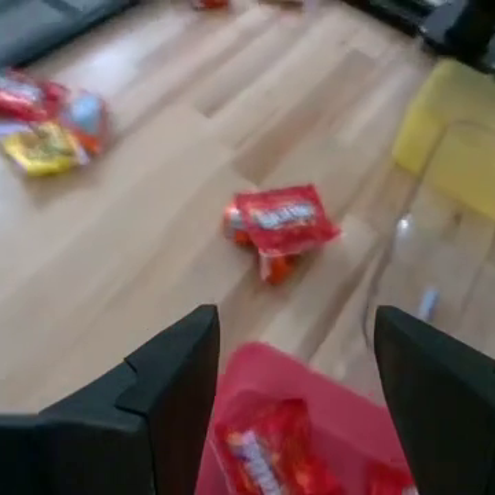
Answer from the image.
In the pointing direction, the distance still to close between the jaws and the top red packet at (290,227) is 26.9 cm.
Only counting the approach direction, the red candy packet at (272,465) is forward of the fingertip plane by 13.2 cm.
For the arm to point straight at the red candy packet at (272,465), its up/down shift in the gripper's own frame is 17.9 cm down.
